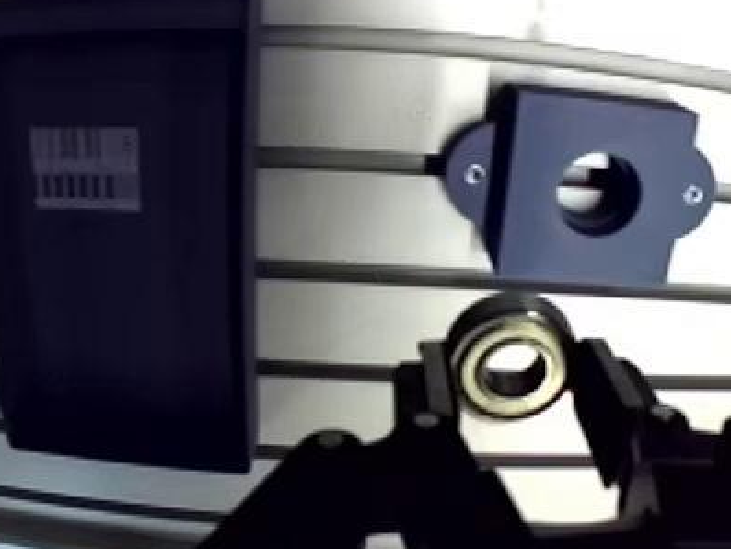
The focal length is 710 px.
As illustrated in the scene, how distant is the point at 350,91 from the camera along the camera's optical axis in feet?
0.90

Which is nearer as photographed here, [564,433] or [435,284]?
[435,284]

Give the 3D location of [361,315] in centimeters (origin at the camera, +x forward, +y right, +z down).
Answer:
(31.4, -0.2, 1.8)

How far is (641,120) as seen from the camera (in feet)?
0.82

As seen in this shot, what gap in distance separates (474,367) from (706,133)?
17.9cm

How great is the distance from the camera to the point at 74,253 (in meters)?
0.29

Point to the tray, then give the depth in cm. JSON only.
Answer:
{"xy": [111, 221], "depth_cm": 29.0}

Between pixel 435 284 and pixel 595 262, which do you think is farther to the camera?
pixel 435 284

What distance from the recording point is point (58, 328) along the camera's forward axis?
12.24 inches

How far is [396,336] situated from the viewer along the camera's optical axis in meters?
0.32

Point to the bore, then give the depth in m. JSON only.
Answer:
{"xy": [599, 190], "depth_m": 0.286}

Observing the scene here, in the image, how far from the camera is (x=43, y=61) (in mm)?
261

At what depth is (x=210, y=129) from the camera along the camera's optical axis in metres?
0.27

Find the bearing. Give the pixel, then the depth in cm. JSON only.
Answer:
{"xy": [520, 354], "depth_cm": 17.9}

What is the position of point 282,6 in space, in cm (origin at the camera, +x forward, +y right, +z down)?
(26.0, -3.3, -10.4)

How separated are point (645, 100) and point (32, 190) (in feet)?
0.85

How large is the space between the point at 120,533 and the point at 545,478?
0.796 ft

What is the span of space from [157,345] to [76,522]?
0.15 m

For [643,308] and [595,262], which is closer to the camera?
[595,262]

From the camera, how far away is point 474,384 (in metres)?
0.17

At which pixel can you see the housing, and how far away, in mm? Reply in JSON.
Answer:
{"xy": [525, 175], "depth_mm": 260}
